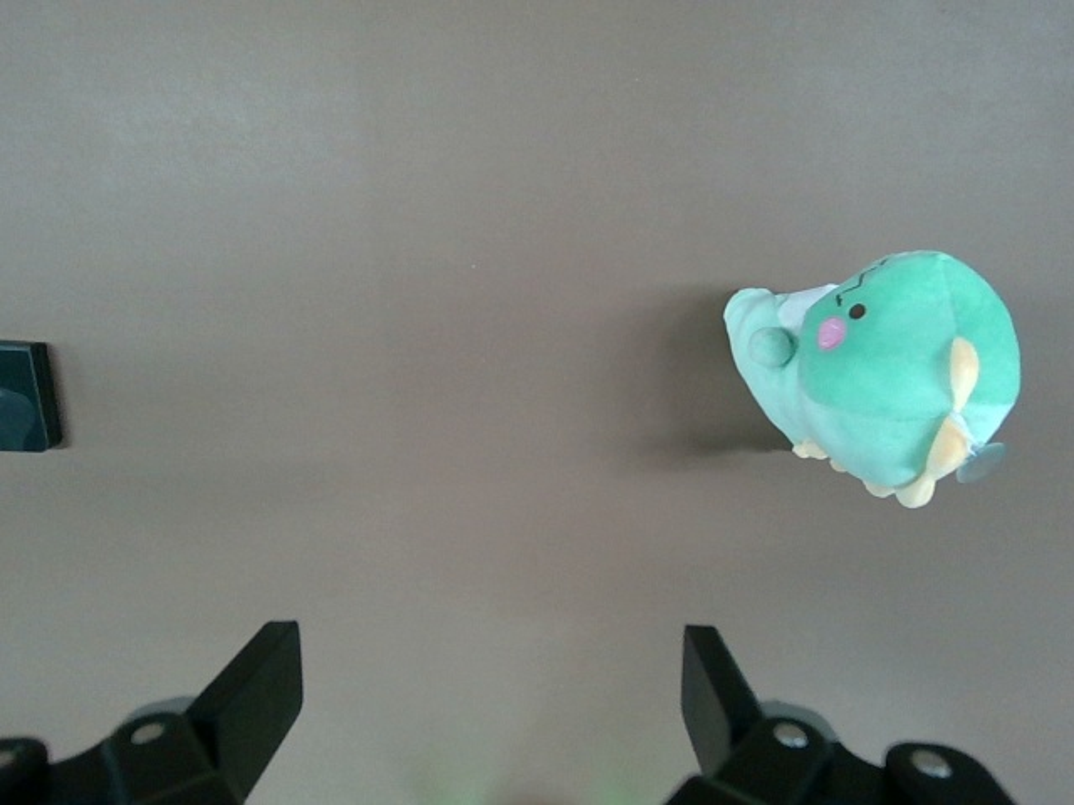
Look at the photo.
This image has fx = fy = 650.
Seen from the camera, the plush lies at a depth of 31.7 cm.
From the image, the width of the plush is estimated at 16.1 cm.
